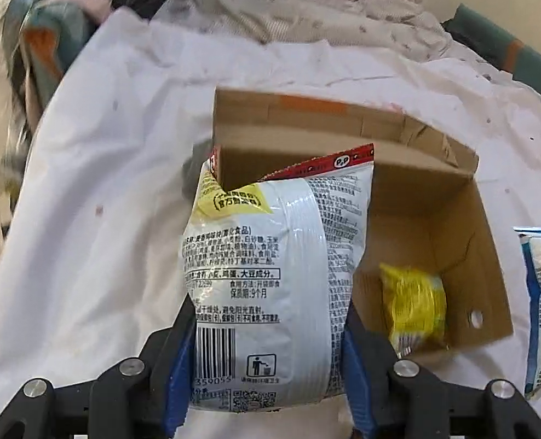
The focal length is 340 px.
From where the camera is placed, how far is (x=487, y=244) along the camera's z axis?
0.981 feet

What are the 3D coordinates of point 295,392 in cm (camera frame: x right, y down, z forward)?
(0.8, 5.2, 9.1)

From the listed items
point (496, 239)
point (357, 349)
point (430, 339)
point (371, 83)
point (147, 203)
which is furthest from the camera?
point (371, 83)

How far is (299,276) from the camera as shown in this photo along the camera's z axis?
0.095m

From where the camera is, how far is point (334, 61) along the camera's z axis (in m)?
0.750

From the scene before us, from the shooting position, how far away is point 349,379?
3.35 inches

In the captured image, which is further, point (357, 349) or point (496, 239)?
point (496, 239)

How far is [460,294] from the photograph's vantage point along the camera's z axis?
333mm

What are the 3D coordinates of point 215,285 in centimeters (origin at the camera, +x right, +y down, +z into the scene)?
(-1.5, 1.8, 9.1)

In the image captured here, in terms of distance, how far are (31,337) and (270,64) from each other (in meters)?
0.700

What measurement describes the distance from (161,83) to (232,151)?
1.043ft

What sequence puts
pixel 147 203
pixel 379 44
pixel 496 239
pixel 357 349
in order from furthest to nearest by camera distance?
1. pixel 379 44
2. pixel 496 239
3. pixel 147 203
4. pixel 357 349

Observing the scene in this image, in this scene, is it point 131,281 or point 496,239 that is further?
point 496,239

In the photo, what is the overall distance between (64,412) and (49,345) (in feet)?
0.900

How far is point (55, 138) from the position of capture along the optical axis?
348 mm

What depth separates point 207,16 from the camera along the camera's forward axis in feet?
2.614

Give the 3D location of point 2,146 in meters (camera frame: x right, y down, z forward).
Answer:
(-0.556, -0.151, 0.526)

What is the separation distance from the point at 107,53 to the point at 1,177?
1.170 feet

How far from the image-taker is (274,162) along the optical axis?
0.950 feet

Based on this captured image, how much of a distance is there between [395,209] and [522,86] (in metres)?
0.739

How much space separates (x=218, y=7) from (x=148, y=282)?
822mm

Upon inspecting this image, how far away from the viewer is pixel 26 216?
303 millimetres
